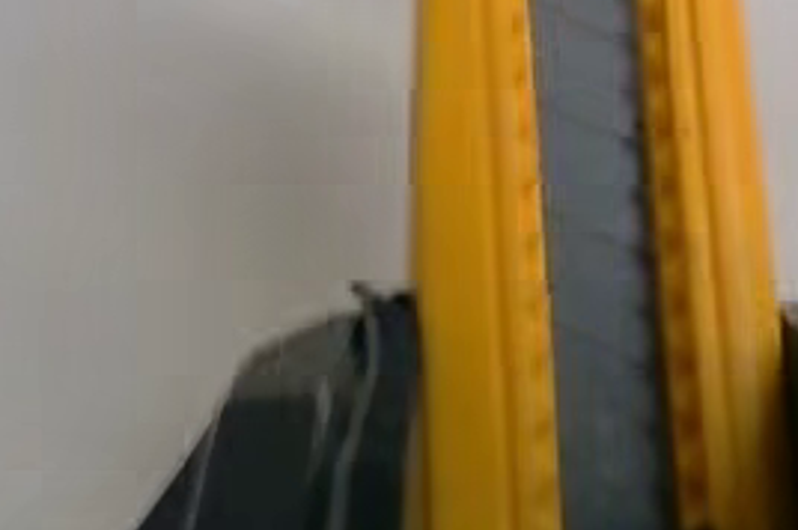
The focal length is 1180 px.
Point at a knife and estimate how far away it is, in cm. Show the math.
Position in the image: (591, 61)
Edges: (425, 335), (779, 319)
Span in pixels = sqrt((779 - 425)^2 + (335 - 319)^2) = 354 px
Actual span: about 2.7 cm
Depth = focal length * actual span / span in pixels = 1180 * 2.7 / 354 = 9.0 cm
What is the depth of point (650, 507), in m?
0.085
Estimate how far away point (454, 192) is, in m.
0.094
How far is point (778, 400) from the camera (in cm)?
8.5
